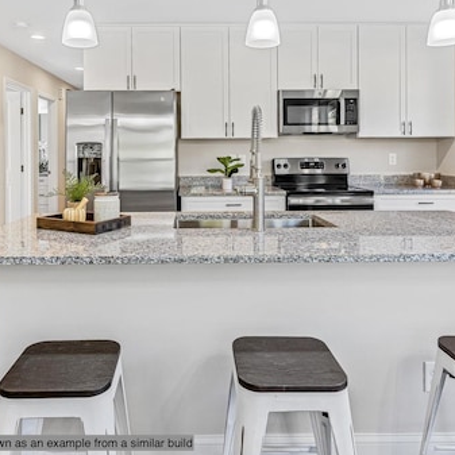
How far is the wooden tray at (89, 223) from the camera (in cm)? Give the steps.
Edge pixels: (36, 223), (130, 224)
Actual span ≈ 38.0 cm
Span in pixels = √((130 − 36)² + (224 − 223)²) = 94 px
Focal length ≈ 490 px
Distance = focal length × actual span ÷ span in pixels = 490 × 38.0 ÷ 94 = 198.1 cm
